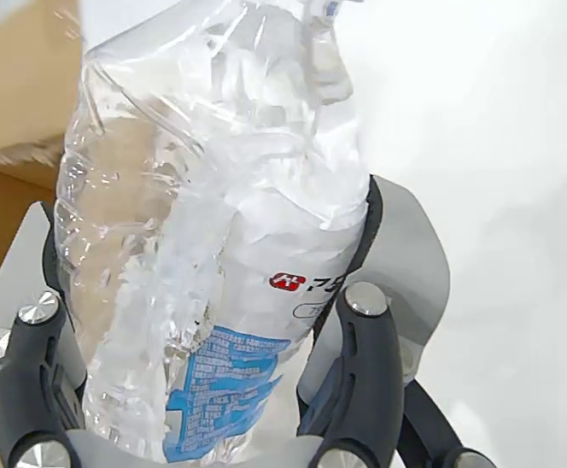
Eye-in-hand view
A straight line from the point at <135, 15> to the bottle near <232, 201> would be 2.159 meters long.
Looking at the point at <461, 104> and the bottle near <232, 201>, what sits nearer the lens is the bottle near <232, 201>.
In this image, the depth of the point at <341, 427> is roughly 0.069 meters.
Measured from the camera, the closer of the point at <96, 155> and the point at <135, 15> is the point at <96, 155>.
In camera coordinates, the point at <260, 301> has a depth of 0.092 meters.
